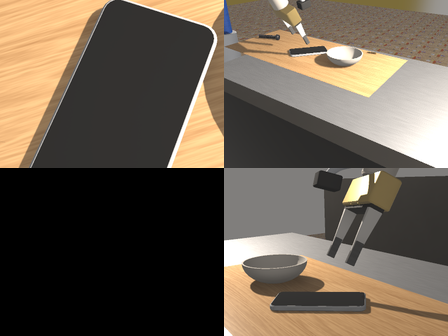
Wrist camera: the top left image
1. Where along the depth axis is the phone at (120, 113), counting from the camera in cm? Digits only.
17.0
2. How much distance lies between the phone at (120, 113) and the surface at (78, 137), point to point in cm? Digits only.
2.6
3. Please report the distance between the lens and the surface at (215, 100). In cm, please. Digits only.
17.1
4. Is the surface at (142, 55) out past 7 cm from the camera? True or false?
True
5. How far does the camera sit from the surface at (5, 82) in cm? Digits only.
19.5
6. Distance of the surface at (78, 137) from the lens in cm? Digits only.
17.0
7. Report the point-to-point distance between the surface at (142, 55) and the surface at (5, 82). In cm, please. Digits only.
8.5
